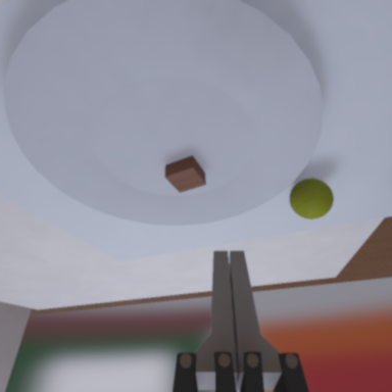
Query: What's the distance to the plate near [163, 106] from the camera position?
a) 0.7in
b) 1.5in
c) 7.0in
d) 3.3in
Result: c) 7.0in
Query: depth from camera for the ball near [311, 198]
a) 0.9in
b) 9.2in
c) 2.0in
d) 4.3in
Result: b) 9.2in
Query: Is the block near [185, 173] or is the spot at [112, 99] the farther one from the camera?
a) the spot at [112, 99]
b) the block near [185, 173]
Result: b) the block near [185, 173]
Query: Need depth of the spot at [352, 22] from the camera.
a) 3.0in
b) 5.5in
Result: b) 5.5in
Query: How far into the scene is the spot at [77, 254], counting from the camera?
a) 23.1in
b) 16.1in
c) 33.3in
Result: b) 16.1in
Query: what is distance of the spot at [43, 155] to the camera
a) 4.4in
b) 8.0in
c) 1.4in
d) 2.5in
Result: b) 8.0in
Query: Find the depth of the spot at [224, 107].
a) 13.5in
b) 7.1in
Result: b) 7.1in
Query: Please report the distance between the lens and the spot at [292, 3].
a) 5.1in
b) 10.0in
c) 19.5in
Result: a) 5.1in
